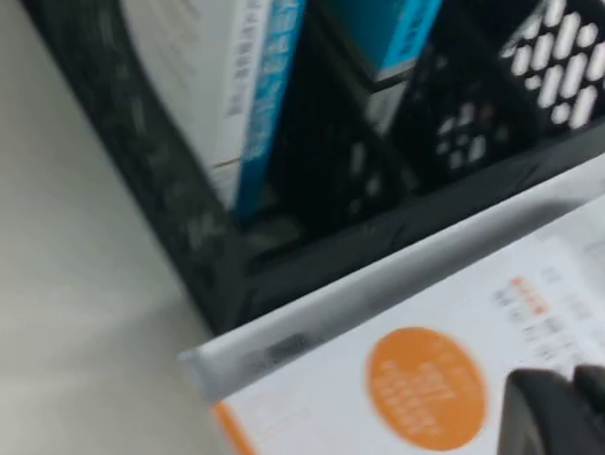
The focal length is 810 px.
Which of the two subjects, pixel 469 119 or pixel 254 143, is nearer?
pixel 254 143

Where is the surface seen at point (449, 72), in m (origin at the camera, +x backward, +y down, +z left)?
(-0.455, -0.086, -0.081)

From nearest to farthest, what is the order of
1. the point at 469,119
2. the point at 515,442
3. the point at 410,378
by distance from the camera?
the point at 515,442 < the point at 410,378 < the point at 469,119

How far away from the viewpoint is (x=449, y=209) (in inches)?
15.65

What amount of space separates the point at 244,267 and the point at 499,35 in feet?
0.689

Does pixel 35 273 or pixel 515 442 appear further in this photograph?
pixel 35 273

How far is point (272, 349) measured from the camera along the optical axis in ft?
1.215

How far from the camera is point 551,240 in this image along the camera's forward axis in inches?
15.70

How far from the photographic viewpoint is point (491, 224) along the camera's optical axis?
0.430m

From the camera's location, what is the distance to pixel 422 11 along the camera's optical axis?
1.126ft

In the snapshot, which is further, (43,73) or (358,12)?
(43,73)

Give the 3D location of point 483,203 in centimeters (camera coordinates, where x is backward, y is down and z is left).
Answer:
(-42.0, -1.2, -9.1)

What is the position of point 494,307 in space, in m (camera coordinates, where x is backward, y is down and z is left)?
(-0.371, 0.036, -0.085)

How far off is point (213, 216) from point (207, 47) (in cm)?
7.6

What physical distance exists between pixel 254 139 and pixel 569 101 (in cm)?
21.3

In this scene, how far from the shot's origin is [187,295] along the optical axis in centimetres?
42.4

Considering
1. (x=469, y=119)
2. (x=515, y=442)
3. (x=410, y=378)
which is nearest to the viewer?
(x=515, y=442)

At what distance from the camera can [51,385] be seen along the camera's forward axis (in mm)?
384

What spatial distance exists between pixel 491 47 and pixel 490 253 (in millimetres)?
115

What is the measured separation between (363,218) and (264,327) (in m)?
0.078

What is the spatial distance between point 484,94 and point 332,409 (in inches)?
7.91

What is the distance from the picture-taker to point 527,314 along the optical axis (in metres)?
0.373

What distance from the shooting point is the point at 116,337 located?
0.404 meters
